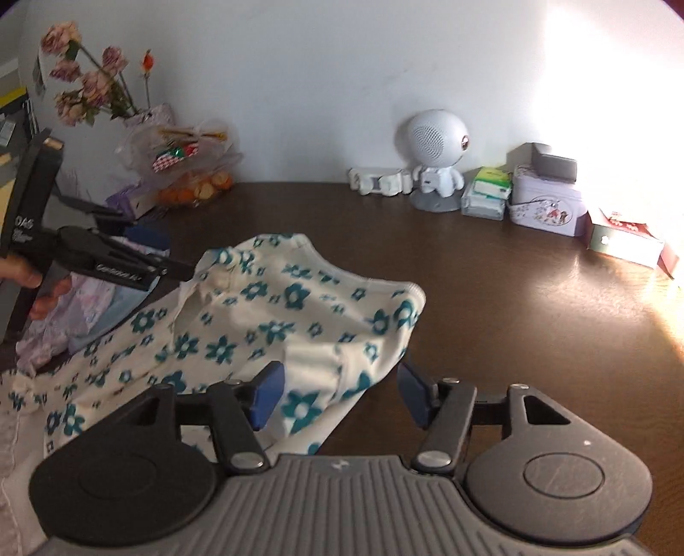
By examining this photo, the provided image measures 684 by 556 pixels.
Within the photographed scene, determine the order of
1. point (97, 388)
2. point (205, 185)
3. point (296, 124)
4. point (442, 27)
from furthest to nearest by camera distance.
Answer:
point (205, 185)
point (296, 124)
point (442, 27)
point (97, 388)

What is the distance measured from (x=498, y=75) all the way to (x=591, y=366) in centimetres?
35.7

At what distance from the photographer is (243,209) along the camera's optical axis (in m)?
0.517

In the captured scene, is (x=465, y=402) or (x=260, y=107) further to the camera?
(x=260, y=107)

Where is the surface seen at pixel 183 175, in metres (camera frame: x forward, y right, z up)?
(0.532, -0.306, 0.222)

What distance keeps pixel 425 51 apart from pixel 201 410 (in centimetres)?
46.6

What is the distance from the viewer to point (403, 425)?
185mm

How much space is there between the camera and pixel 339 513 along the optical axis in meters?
0.043

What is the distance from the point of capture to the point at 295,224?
43.1 centimetres

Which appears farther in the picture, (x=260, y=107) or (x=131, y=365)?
(x=260, y=107)

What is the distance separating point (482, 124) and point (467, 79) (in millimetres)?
66

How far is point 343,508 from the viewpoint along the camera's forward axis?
0.142 ft

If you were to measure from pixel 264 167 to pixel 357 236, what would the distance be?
347 mm

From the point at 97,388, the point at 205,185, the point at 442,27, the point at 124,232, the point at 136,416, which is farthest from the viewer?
the point at 205,185

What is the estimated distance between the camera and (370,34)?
0.349m

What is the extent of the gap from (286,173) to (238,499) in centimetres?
61.6

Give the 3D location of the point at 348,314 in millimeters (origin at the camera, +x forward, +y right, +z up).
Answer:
(261, 5, -20)

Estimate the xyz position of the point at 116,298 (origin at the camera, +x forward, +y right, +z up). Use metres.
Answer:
(0.327, -0.283, -0.010)

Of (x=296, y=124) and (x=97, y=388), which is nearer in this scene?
(x=97, y=388)

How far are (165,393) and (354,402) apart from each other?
144mm

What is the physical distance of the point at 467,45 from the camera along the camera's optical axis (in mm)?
299

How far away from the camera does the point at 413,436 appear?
0.583ft

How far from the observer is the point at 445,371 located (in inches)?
8.35
